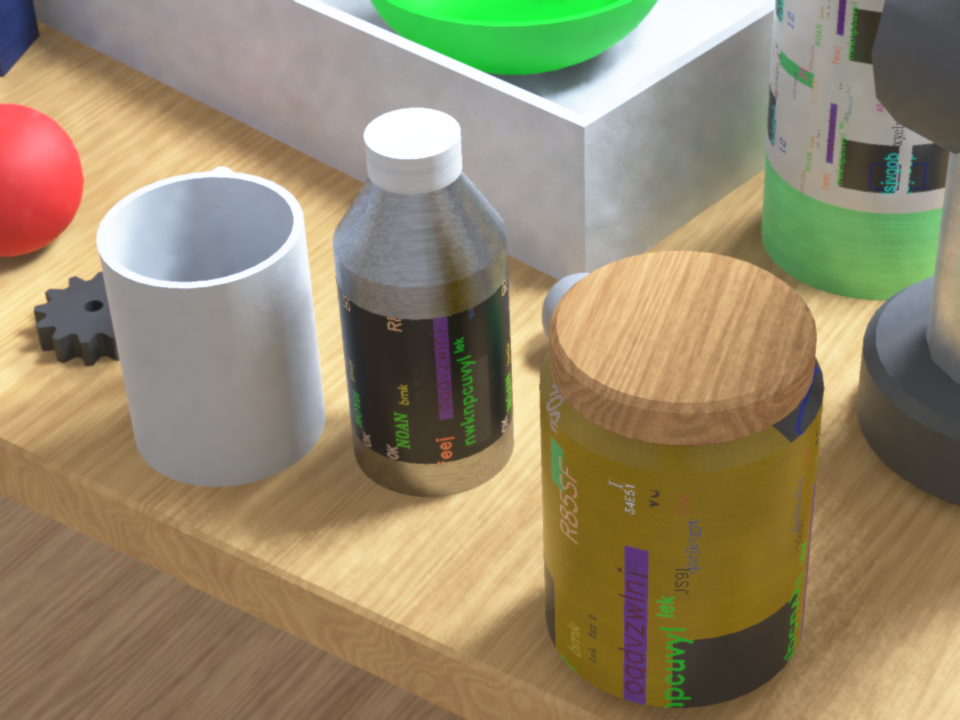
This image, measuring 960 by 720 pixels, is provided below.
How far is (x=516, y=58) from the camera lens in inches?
33.15

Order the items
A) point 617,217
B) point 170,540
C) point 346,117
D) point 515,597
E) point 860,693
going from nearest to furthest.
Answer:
1. point 860,693
2. point 515,597
3. point 170,540
4. point 617,217
5. point 346,117

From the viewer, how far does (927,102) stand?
0.59 meters

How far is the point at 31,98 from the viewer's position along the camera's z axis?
2.919 ft

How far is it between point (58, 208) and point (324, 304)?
0.372 feet

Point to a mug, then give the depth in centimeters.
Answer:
[216,339], 63.4 centimeters

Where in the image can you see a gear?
[77, 321]

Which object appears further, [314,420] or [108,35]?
[108,35]

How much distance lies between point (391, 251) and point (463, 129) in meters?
0.16

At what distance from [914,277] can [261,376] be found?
0.26m

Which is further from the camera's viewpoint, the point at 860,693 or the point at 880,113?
the point at 880,113

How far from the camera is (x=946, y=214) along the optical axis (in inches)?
24.73

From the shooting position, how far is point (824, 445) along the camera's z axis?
677 millimetres

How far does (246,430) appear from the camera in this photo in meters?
0.66

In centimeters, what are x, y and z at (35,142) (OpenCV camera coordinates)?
(-17.4, -8.5, 75.9)

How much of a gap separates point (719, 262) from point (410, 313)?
0.11m

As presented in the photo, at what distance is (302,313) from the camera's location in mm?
655

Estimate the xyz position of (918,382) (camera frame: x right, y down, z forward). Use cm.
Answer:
(14.6, 0.7, 64.7)

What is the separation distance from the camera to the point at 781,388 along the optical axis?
0.52 m
